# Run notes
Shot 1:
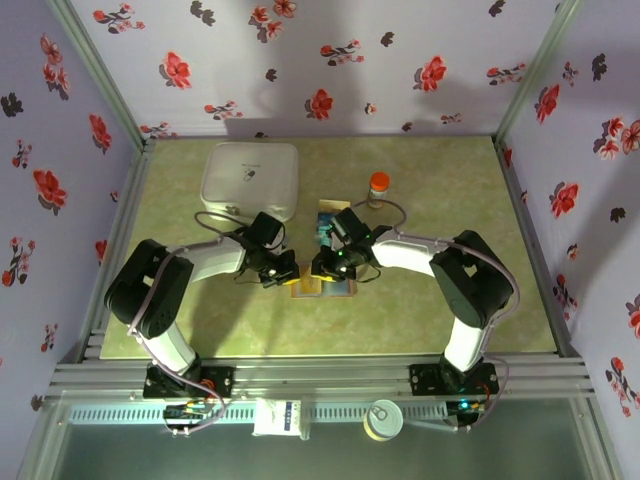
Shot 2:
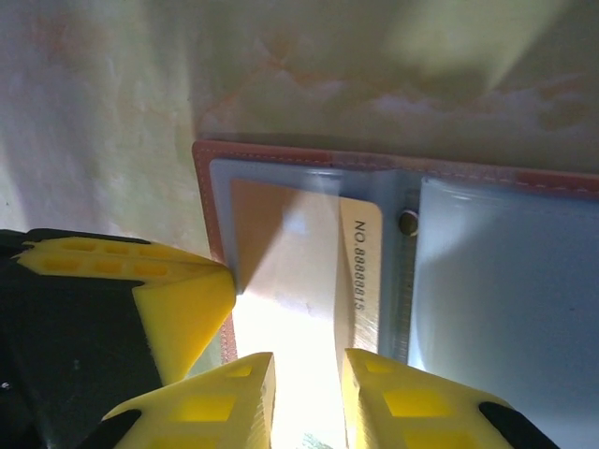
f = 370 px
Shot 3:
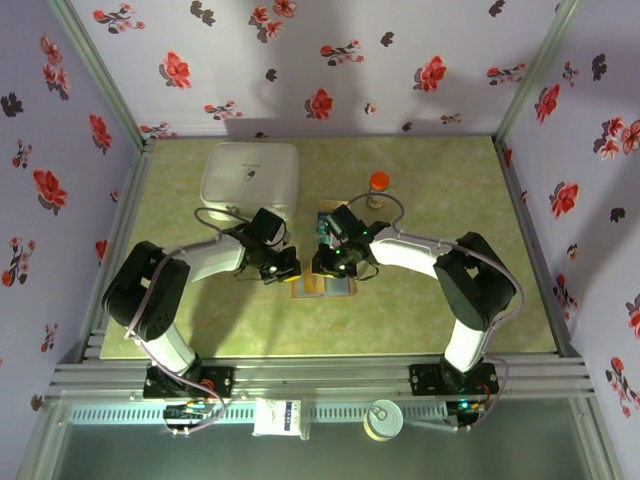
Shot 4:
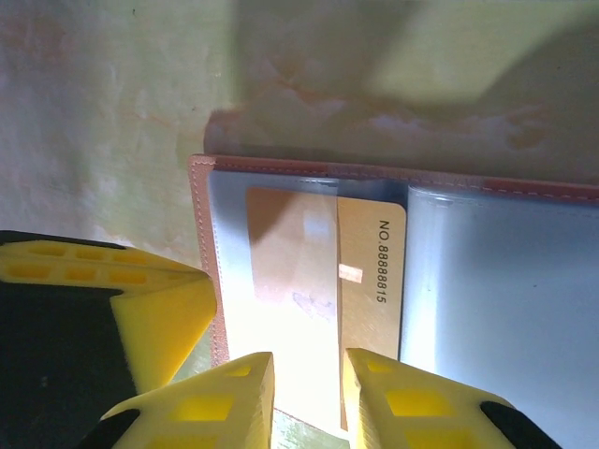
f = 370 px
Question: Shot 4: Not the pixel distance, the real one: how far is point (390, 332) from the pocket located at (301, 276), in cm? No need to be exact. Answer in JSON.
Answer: {"estimate_cm": 3}

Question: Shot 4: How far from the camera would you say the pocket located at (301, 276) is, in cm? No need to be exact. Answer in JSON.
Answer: {"estimate_cm": 12}

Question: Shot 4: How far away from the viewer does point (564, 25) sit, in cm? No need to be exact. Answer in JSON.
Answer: {"estimate_cm": 7}

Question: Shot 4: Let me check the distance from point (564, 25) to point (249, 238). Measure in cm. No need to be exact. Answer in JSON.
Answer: {"estimate_cm": 10}

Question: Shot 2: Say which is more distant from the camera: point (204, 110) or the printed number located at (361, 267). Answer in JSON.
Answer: {"estimate": "point (204, 110)"}

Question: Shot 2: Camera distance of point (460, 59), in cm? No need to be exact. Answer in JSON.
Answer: {"estimate_cm": 7}

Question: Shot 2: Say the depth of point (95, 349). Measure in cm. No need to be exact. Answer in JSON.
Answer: {"estimate_cm": 10}

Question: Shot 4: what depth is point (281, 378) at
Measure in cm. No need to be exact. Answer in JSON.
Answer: {"estimate_cm": 15}

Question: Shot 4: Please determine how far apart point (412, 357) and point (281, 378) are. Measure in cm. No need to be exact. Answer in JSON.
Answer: {"estimate_cm": 6}

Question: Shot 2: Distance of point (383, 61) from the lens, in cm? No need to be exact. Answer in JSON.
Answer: {"estimate_cm": 8}

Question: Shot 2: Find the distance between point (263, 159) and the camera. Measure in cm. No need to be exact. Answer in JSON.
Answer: {"estimate_cm": 11}

